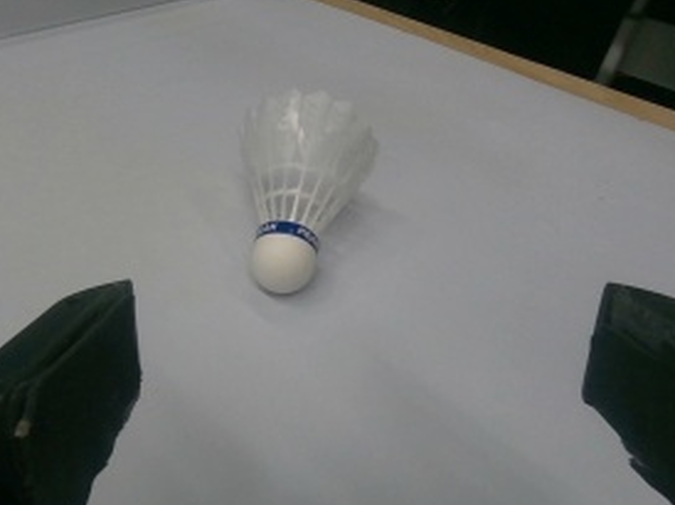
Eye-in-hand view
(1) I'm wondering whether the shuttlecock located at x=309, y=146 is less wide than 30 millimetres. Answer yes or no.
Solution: No
